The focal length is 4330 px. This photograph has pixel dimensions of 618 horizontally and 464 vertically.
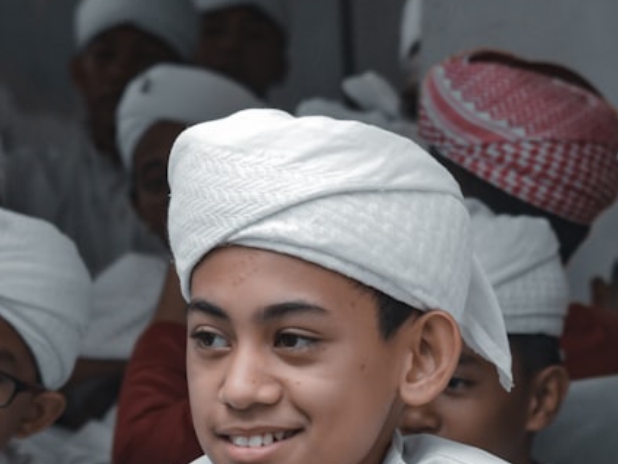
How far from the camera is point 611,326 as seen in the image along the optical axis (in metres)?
9.24

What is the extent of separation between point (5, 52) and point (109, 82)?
2.33 meters

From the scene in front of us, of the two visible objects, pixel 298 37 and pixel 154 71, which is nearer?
pixel 154 71

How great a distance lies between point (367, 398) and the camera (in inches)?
214

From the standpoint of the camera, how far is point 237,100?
1268cm

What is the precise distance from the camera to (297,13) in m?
16.8

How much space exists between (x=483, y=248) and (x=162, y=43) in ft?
20.3

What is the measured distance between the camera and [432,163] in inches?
222

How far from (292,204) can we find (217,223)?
12 centimetres

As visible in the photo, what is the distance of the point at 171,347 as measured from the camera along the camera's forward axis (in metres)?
8.98

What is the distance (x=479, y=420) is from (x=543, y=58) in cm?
224

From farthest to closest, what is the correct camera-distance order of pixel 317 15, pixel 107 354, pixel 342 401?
pixel 317 15 → pixel 107 354 → pixel 342 401

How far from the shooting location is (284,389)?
533 cm

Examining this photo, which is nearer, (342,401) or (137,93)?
(342,401)

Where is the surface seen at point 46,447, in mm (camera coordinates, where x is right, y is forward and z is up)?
(-593, 9765, -486)

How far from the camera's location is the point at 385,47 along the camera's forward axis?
16.7m

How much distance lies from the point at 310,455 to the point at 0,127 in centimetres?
1108

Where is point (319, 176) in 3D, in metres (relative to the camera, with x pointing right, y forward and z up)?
(0.01, 5.39, 0.07)

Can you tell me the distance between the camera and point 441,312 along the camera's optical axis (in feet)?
18.2

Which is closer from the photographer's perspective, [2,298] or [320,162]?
[320,162]

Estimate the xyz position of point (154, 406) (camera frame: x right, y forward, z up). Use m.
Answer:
(-0.31, 8.76, -0.35)

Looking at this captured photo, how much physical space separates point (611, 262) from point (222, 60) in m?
5.51

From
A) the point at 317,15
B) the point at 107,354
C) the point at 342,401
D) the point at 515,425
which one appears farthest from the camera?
the point at 317,15
